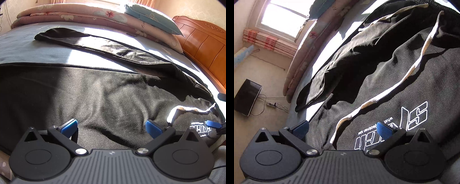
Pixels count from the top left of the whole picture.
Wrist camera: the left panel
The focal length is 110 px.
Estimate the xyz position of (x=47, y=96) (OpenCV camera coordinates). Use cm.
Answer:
(-11.0, 0.2, 15.7)

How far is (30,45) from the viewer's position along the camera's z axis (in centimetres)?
27.3

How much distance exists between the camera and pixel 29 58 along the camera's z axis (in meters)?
0.22

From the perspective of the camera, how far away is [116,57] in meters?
0.30

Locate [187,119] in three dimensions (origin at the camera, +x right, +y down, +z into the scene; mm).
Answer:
(190, 61, 210)

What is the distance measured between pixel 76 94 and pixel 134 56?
0.29m

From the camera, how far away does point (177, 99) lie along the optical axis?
0.26m

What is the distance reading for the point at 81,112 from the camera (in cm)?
15.7

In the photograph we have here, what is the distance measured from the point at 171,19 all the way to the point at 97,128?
226.3 cm

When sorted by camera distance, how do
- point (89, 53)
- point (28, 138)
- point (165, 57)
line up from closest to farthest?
1. point (28, 138)
2. point (89, 53)
3. point (165, 57)

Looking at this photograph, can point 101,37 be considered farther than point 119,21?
No

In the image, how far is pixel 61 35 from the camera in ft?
1.19

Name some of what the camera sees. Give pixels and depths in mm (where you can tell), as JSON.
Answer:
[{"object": "wooden headboard", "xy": [203, 46]}, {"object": "teal pillow", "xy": [151, 18], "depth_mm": 744}, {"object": "black hooded sweatshirt", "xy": [98, 90], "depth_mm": 199}]

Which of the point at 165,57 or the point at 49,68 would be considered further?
the point at 165,57

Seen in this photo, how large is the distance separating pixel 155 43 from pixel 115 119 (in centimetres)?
91.5

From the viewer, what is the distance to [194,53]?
0.88 m

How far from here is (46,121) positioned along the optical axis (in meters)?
0.13

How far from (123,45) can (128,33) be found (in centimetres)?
46.5
